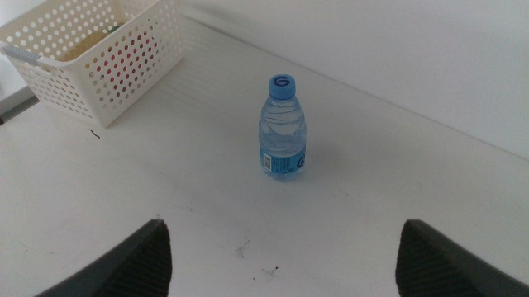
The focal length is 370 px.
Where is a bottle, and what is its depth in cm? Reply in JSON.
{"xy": [282, 120], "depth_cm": 45.6}
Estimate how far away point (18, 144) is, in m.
0.618
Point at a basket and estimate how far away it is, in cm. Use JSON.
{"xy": [91, 86], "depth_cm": 55.2}
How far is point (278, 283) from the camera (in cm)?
46.1
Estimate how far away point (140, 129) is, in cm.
63.4
